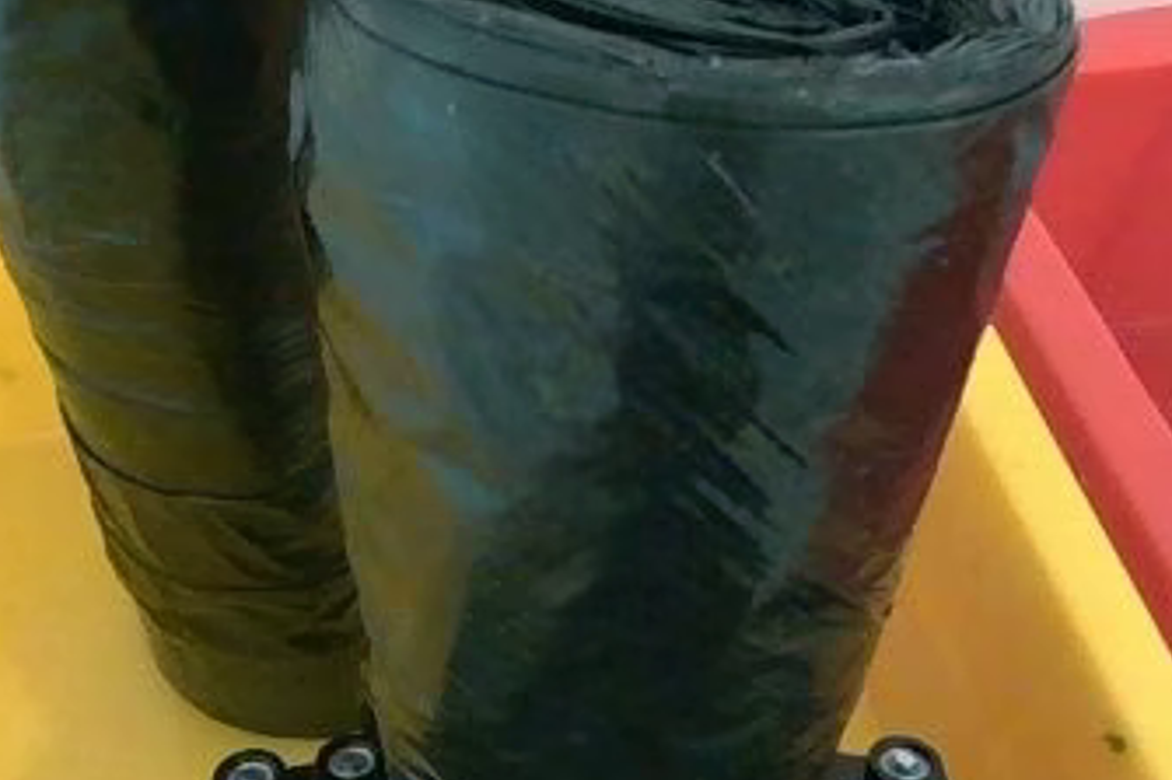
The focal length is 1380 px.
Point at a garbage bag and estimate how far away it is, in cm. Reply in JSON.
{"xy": [680, 120], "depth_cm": 7.3}
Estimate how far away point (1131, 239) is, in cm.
26.7
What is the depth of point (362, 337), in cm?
9.5
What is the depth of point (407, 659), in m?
0.113
